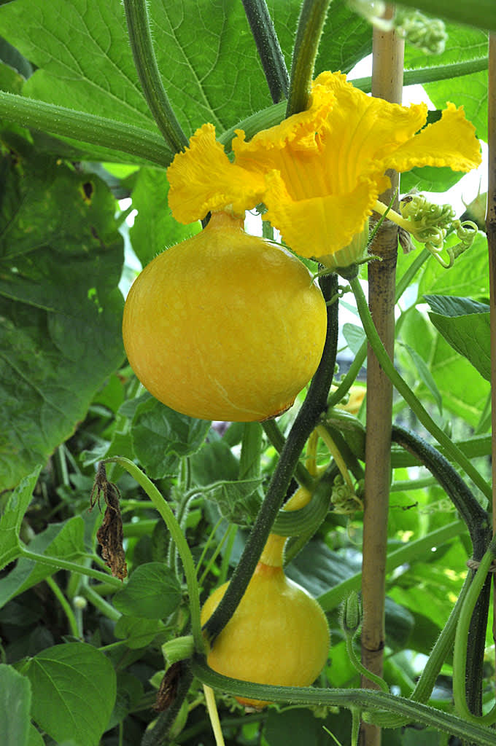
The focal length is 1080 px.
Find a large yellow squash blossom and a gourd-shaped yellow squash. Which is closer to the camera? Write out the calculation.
Large yellow squash blossom: at (319, 166), depth ≈ 53.2 cm
Gourd-shaped yellow squash: at (270, 627), depth ≈ 65.4 cm
Compare the depths: 53.2 < 65.4
Closer to the camera: large yellow squash blossom
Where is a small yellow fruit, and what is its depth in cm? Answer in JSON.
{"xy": [224, 326], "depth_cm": 49.7}
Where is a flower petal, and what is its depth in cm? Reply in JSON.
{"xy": [319, 216], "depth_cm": 48.2}
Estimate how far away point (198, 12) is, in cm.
73.2
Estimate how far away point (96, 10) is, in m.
0.755
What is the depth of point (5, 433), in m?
0.894
